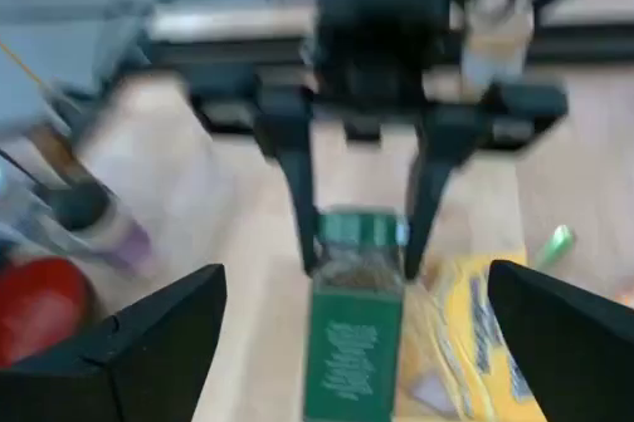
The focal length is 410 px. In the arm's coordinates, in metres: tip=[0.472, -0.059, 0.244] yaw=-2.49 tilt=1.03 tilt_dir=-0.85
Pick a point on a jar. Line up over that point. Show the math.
Jar: pixel (350, 338)
Where the gripper would land: (364, 371)
Gap right in the image ≈ -0.005 m
Gap up in the image ≈ 0.011 m
Image right, in the arm's axes = (cos(yaw), sin(yaw)) = (cos(-2.49), sin(-2.49)) = (-0.795, -0.606)
Image up, in the arm's axes = (-sin(yaw), cos(yaw)) = (0.606, -0.795)
Move = gap right × image right + gap up × image up = -0.005 × (-0.795, -0.606) + 0.011 × (0.606, -0.795) = (0.011, -0.006) m
New position = tip + move = (0.472, -0.059) + (0.011, -0.006) = (0.483, -0.065) m
Distance to move = √(0.011² + (-0.006)²) = 0.013 m
Already lined up (within 0.02 m)? 0.013 < 0.02, so yes
